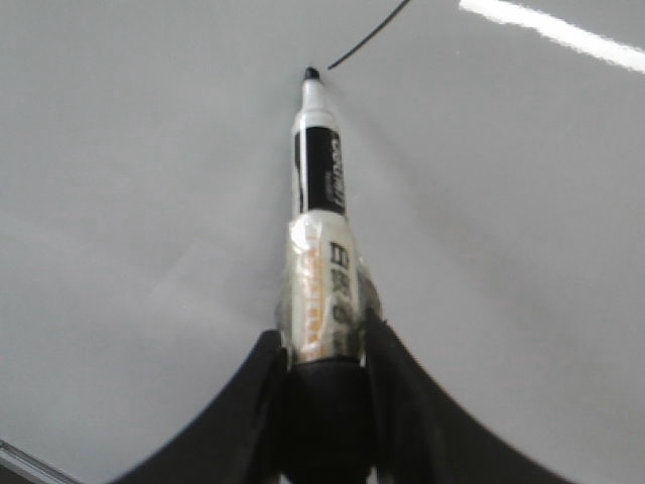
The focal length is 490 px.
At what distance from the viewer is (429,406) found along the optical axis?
3.03 inches

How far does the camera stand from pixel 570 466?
18.7 cm

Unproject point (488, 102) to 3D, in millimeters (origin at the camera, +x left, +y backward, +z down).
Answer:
(-56, -166, -43)

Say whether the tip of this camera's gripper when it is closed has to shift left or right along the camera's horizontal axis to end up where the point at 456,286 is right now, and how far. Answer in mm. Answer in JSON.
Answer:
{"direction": "right", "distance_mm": 46}

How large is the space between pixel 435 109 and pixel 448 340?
8.4 centimetres

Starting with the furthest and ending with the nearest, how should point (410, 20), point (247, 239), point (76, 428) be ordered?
point (76, 428) > point (247, 239) > point (410, 20)

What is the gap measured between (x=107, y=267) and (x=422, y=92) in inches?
5.93

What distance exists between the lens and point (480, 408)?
7.50 inches

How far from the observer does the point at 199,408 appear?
0.768 ft

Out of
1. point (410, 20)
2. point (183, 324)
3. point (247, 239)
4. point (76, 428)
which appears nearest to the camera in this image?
point (410, 20)

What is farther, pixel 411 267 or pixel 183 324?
pixel 183 324

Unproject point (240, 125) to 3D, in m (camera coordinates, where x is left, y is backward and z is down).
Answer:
(0.029, -0.185, -0.039)

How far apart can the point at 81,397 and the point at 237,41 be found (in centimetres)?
19.0

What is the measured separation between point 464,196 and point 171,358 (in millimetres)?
145

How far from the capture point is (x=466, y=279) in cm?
17.8

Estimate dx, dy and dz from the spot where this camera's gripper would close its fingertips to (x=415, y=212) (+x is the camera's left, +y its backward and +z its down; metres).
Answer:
(-0.032, -0.063, -0.039)

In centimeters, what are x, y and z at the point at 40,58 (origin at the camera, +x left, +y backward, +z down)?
(11.0, -19.7, -6.7)

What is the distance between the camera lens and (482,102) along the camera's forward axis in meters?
0.167

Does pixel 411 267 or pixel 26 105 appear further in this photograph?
pixel 26 105

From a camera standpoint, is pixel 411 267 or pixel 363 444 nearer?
pixel 363 444

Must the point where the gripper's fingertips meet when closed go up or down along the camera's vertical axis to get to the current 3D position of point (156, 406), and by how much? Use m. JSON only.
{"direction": "down", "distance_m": 0.052}

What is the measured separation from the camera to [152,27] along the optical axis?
18.3cm

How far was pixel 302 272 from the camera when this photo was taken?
0.383ft

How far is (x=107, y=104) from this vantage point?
0.640 ft

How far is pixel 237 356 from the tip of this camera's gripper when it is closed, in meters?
0.107
